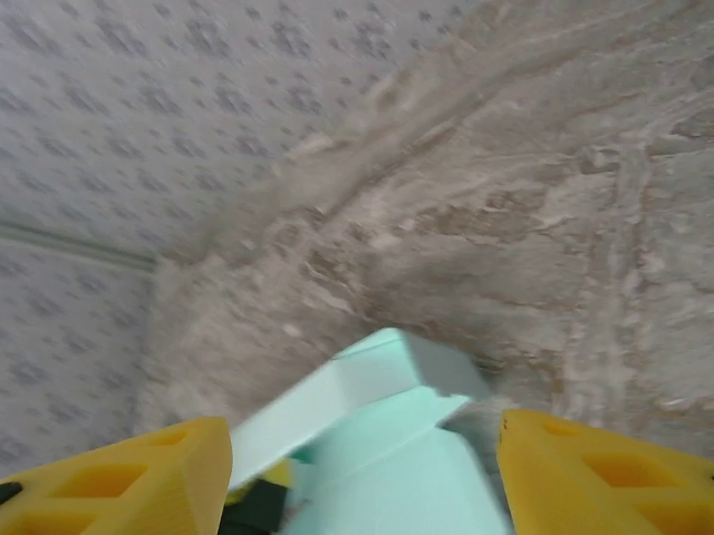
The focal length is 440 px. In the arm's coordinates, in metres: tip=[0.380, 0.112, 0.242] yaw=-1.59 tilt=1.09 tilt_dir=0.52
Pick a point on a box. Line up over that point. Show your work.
Box: pixel (391, 429)
Spot straight below the gripper: (653, 444)
Gap right in the image ≈ -0.175 m
Gap up in the image ≈ 0.019 m
Image right, in the arm's axes = (cos(yaw), sin(yaw)) = (cos(-1.59), sin(-1.59)) = (-0.019, -1.000)
Image up, in the arm's axes = (-sin(yaw), cos(yaw)) = (1.000, -0.019)
Move = gap right * image right + gap up * image up = -0.175 * (-0.019, -1.000) + 0.019 * (1.000, -0.019) = (0.022, 0.175) m
Goal = tip + move = (0.380, 0.112) + (0.022, 0.175) = (0.402, 0.287) m
Distance to move = sqrt(0.022^2 + 0.175^2) = 0.176 m
Already lined up (within 0.02 m)? 0.176 >= 0.02, so no
